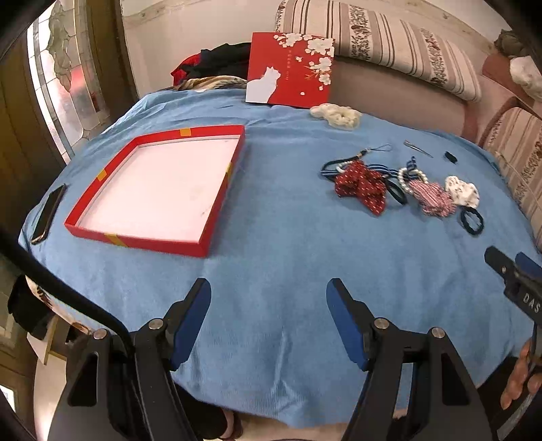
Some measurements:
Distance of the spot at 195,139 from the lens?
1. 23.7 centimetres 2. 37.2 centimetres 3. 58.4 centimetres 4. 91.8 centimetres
2.
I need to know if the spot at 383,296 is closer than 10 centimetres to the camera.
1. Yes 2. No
2.
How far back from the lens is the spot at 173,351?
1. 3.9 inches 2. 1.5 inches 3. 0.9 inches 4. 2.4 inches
4.
